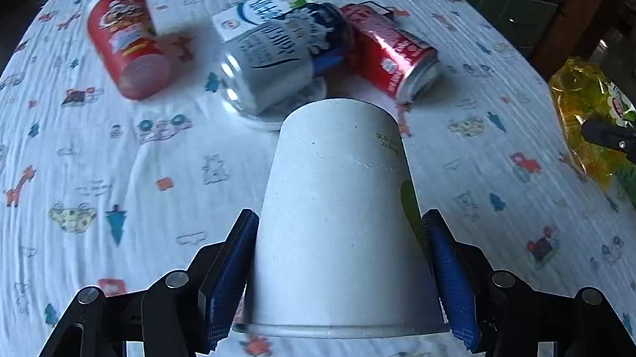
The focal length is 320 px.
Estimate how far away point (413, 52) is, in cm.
27.9
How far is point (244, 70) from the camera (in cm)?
22.5
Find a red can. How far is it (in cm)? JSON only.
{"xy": [390, 52], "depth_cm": 28.5}
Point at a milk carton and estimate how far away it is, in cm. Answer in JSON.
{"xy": [260, 10], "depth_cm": 31.1}
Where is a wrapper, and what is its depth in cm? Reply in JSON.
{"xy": [585, 114], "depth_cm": 19.7}
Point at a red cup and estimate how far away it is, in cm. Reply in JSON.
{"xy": [126, 41], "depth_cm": 23.4}
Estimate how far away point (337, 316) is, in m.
0.071
